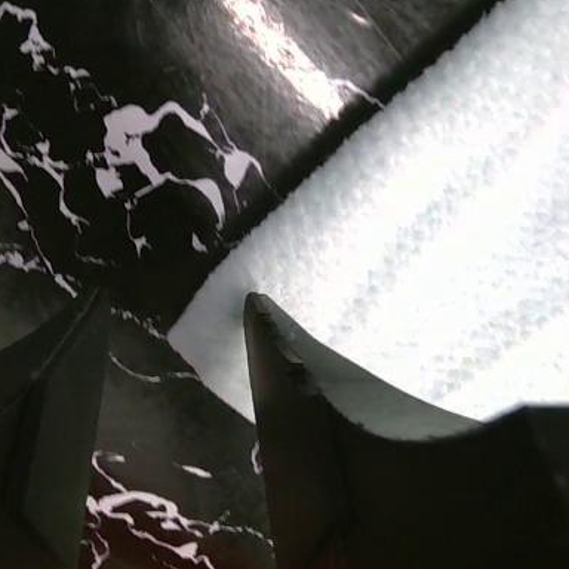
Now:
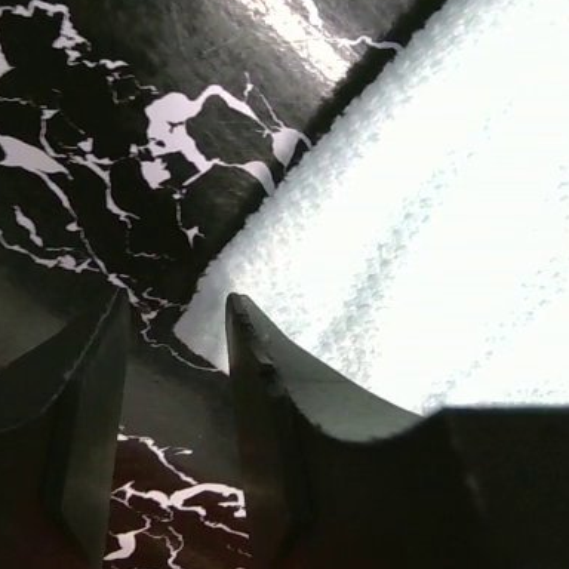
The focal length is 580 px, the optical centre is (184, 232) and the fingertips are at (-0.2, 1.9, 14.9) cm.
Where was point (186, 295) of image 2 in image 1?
[129, 302]
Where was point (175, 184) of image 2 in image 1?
[127, 194]
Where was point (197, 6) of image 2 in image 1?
[161, 26]
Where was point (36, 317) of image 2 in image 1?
out of view
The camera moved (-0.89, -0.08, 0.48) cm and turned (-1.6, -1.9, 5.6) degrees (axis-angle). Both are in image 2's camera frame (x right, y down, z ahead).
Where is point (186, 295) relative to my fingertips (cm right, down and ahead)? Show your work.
Same point in image 1: (129, 302)
Lens distortion: small
Corrected for the turn = (129, 302) rotated by (1.6, 1.9, -5.6) degrees = (155, 290)
Shift in x = 155 - 186 = -31 px
Pixels from centre = 155 - 184 = -29 px
Depth = (focal length · move right - pixels from centre · move ahead) / shift = (580 · (-0.89) - (-29) · 0.48) / (-31) = (-516.2 - (-13.92)) / (-31) = -502.28 / (-31) = 16.2 cm
Right of the camera = (x - centre x) · depth / focal length = (186 - 184) · 16.2 / 580 = 0.1 cm
Down from the camera = (y - centre y) · depth / focal length = (295 - 232) · 16.2 / 580 = 1.8 cm
Offset = (right, down, depth) - fingertips = (0.1, 1.8, 16.2) - (-0.2, 1.9, 14.9) = (0.3, -0.1, 1.3) cm
Between the fingers? maybe
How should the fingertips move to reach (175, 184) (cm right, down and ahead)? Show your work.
Same point in image 1: (127, 194)
Lens distortion: small
Corrected for the turn = (127, 194) rotated by (1.6, 1.9, -5.6) degrees = (142, 183)
Shift in x = 142 - 175 = -33 px
Pixels from centre = 142 - 184 = -42 px
Depth = (focal length · move right - pixels from centre · move ahead) / shift = (580 · (-0.89) - (-42) · 0.48) / (-33) = (-516.2 - (-20.16)) / (-33) = -496.04 / (-33) = 15.0 cm
Right of the camera = (x - centre x) · depth / focal length = (175 - 184) · 15.0 / 580 = -0.2 cm
Down from the camera = (y - centre y) · depth / focal length = (184 - 232) · 15.0 / 580 = -1.2 cm
Offset = (right, down, depth) - fingertips = (-0.2, -1.2, 15.0) - (-0.2, 1.9, 14.9) = (0.0, -3.1, 0.1) cm
Between the fingers? no
